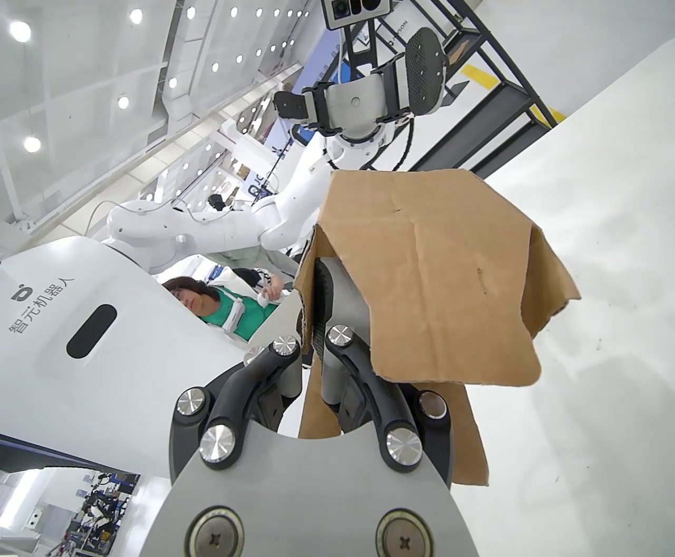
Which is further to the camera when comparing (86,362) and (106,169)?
(106,169)

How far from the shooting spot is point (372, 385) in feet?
0.228

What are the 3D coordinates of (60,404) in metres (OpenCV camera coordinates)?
(-0.265, 0.137, 0.240)

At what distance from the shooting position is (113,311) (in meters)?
0.310

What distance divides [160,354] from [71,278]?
140 millimetres

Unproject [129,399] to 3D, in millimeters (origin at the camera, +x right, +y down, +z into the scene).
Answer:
(-223, 150, 286)

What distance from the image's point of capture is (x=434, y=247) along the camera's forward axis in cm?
8.4

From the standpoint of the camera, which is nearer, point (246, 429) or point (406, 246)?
point (246, 429)

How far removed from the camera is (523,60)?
164.0 cm

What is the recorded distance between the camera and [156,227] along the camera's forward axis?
477mm

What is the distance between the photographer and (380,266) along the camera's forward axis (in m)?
0.081

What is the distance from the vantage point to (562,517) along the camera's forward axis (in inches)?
7.84

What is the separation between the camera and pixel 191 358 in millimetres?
354

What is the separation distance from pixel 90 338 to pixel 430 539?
0.370 meters

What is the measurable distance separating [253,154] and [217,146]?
101.9 centimetres

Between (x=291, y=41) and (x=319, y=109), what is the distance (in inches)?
280.42

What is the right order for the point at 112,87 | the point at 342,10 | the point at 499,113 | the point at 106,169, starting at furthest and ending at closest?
the point at 106,169, the point at 112,87, the point at 499,113, the point at 342,10

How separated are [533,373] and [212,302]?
51.96 inches

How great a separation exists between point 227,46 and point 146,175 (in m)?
2.846

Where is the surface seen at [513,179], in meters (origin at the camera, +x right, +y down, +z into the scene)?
(0.365, -0.173, 0.454)

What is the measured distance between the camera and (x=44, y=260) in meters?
0.296

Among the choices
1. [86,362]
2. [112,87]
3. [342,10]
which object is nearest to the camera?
[342,10]

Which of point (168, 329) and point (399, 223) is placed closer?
point (399, 223)
